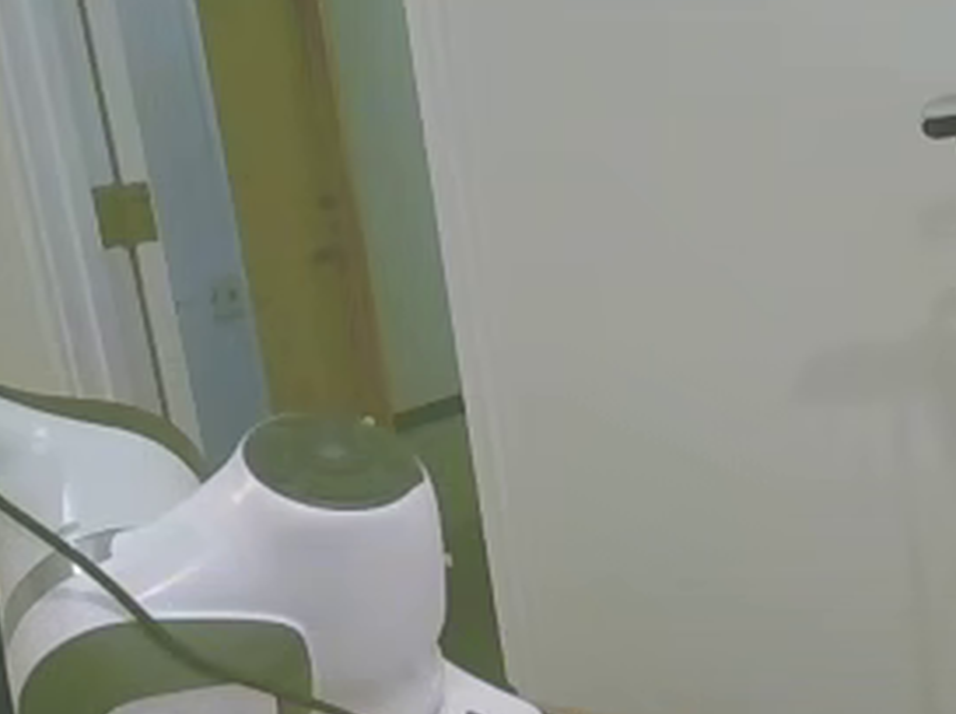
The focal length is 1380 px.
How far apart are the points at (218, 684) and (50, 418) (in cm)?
15.4
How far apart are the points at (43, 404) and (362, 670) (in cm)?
18.3
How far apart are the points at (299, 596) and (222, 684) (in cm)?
4.3
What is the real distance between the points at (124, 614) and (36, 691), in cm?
4.3
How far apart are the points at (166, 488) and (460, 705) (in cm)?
16.3
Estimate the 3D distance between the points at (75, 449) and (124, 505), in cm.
4.4
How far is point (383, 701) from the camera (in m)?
0.58
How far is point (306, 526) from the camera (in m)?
0.52
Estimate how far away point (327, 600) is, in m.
0.53
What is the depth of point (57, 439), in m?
0.58
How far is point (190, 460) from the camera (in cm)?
61.7
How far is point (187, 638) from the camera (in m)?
0.51
